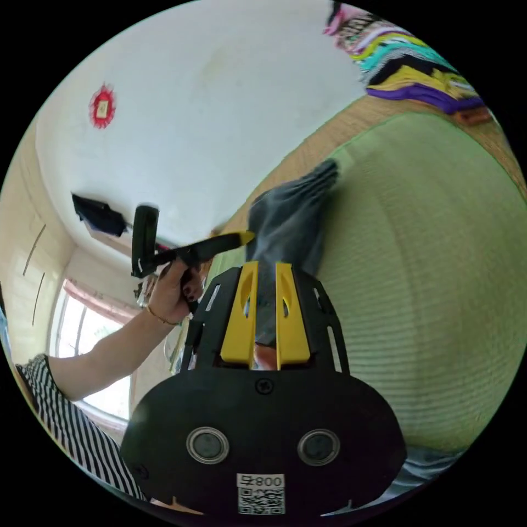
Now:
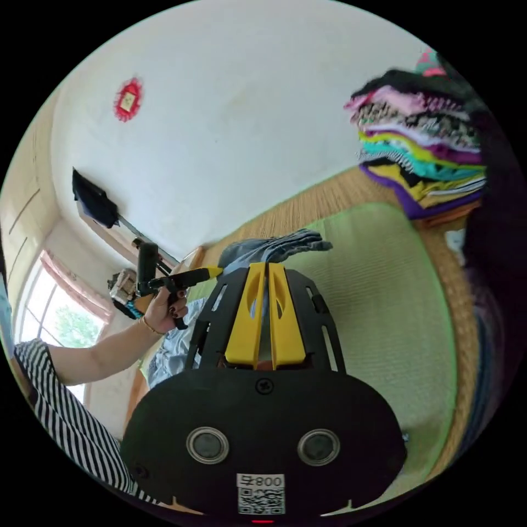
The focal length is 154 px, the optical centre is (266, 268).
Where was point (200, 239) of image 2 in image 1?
[210, 223]
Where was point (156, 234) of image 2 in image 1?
[165, 230]
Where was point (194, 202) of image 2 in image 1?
[194, 183]
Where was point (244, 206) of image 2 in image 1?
[248, 171]
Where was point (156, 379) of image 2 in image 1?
hidden
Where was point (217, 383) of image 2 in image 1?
on the gripper
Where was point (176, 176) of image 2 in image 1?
[168, 161]
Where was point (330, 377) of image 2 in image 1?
on the gripper
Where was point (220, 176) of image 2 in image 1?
[213, 145]
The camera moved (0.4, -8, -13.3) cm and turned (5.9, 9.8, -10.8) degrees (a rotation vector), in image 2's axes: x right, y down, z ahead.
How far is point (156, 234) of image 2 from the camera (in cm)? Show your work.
Match in image 1: (165, 230)
Lens distortion: too large to triangulate
Depth ~ 118.2 cm
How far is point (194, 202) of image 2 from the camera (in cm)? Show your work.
Match in image 1: (194, 183)
Lens distortion: too large to triangulate
Depth ~ 88.7 cm
